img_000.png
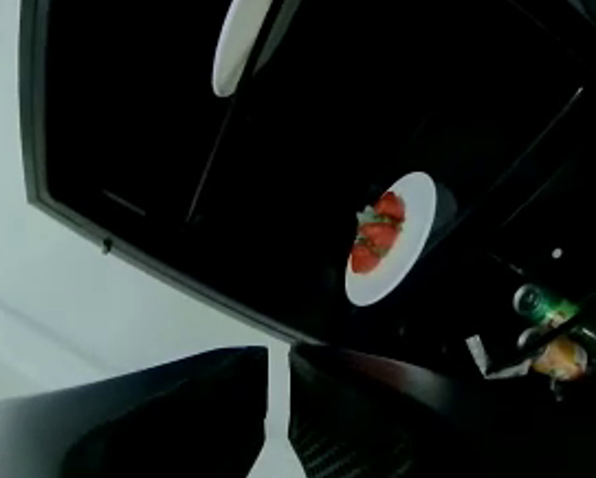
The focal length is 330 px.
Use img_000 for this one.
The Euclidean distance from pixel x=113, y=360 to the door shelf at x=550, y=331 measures 75.9 cm.
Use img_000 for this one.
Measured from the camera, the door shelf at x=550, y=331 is 35.3 cm away.
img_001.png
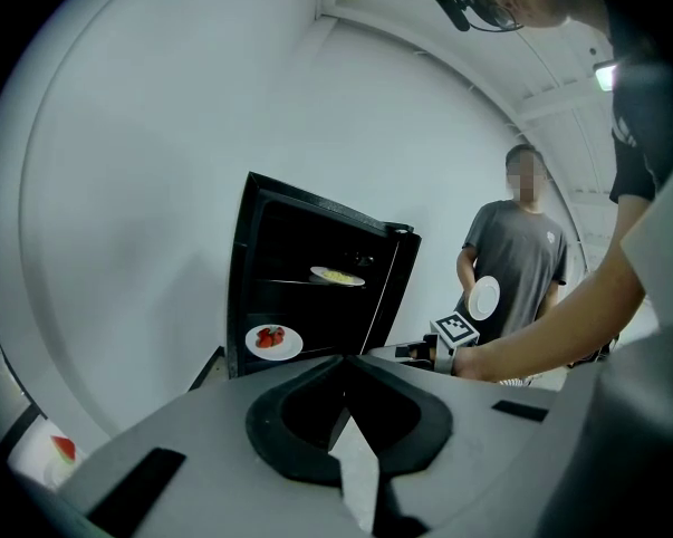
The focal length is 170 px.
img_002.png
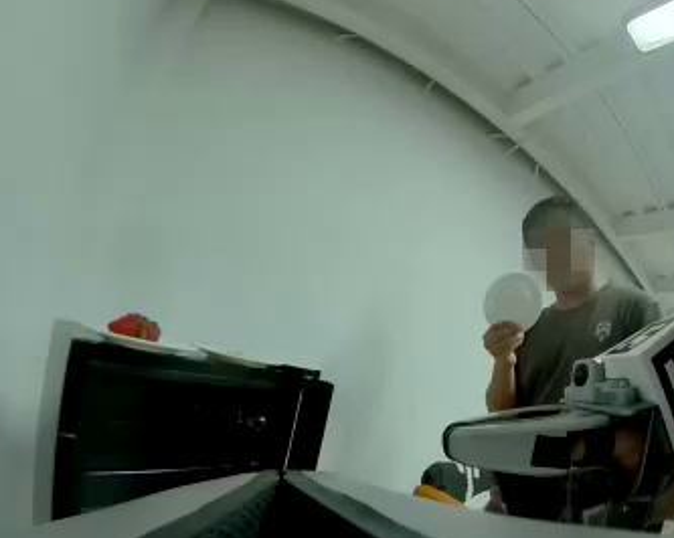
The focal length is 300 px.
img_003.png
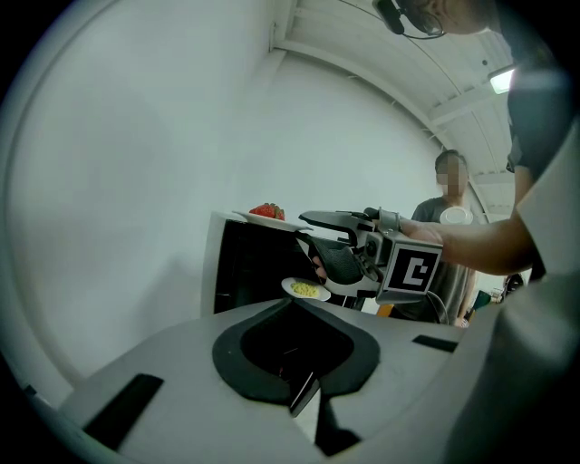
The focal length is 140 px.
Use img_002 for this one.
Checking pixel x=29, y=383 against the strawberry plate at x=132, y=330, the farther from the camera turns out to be pixel x=29, y=383.
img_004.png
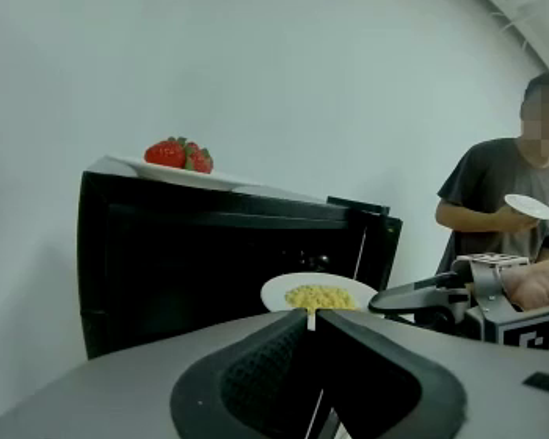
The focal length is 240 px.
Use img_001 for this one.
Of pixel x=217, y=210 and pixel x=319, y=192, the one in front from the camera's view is pixel x=217, y=210.
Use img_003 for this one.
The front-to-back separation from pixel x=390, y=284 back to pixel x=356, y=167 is 91.0 cm.
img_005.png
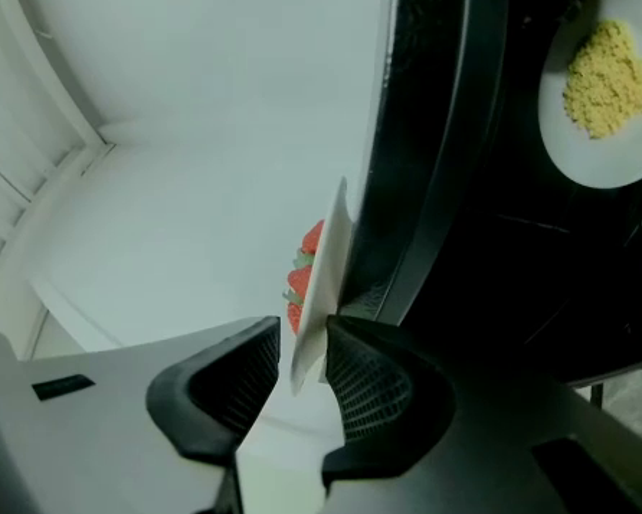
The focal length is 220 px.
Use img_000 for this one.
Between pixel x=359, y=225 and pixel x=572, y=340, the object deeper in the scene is pixel x=572, y=340.
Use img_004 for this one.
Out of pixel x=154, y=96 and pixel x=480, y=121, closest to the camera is pixel x=154, y=96.
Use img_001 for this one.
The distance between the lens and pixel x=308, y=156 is 88.3 cm.
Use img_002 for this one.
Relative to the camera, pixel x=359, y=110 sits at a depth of 150.0 cm.
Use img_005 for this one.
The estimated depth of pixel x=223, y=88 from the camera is 62.9 cm.
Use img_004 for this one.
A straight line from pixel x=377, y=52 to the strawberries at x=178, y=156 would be 117.3 cm long.
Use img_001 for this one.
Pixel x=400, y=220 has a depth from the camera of 107.5 cm.
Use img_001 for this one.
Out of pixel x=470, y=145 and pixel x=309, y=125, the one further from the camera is pixel x=470, y=145.
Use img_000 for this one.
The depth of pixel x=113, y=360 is 64.0 cm.
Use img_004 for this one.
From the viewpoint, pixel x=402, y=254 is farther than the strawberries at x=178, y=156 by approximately 102.2 cm.
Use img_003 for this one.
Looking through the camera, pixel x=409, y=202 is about 118.5 cm away.
